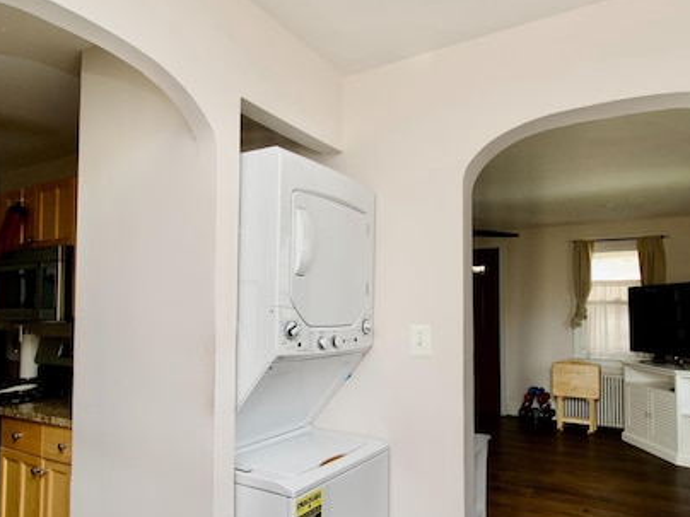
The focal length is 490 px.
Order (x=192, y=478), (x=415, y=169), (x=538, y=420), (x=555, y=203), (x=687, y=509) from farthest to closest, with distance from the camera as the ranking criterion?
(x=538, y=420)
(x=555, y=203)
(x=687, y=509)
(x=415, y=169)
(x=192, y=478)

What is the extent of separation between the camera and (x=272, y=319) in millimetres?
1607

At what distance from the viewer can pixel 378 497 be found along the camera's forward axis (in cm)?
192

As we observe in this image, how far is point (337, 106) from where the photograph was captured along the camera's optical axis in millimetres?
2252

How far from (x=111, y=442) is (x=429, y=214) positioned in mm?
1531

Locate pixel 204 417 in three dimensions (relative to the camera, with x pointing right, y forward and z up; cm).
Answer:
(-45, 156, -51)

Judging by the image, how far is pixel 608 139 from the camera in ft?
10.1

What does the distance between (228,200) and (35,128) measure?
6.23 feet

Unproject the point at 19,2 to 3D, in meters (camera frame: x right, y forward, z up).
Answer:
(-0.77, 1.21, 0.61)

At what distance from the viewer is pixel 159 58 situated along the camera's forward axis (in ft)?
4.78

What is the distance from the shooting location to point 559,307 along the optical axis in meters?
6.14

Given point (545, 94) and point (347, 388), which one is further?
point (347, 388)

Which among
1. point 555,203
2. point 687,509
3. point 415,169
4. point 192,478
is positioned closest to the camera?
point 192,478

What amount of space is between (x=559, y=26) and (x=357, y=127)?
892 millimetres

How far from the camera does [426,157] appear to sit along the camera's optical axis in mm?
2044

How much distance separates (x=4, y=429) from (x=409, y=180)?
87.9 inches

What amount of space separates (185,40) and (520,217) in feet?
15.8

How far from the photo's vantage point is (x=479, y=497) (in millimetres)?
2343

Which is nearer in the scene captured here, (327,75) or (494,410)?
(327,75)

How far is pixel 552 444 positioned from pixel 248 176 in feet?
15.3

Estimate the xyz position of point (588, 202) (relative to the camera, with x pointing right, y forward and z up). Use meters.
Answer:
(2.43, 4.79, 0.55)

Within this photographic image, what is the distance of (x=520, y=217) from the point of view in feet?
18.5

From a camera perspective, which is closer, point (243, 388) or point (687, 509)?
point (243, 388)
